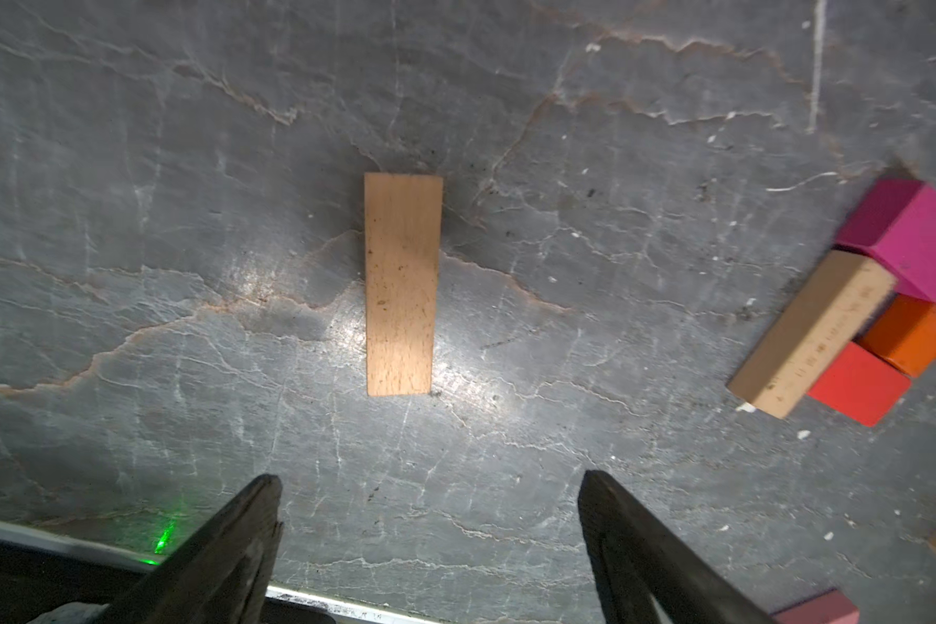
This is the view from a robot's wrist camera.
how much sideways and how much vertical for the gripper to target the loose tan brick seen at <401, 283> Left 0.010 m, up 0.039 m.
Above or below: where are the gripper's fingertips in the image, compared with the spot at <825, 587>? Above.
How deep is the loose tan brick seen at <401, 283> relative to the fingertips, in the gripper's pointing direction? 0.047 m.
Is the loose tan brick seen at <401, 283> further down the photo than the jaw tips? No.
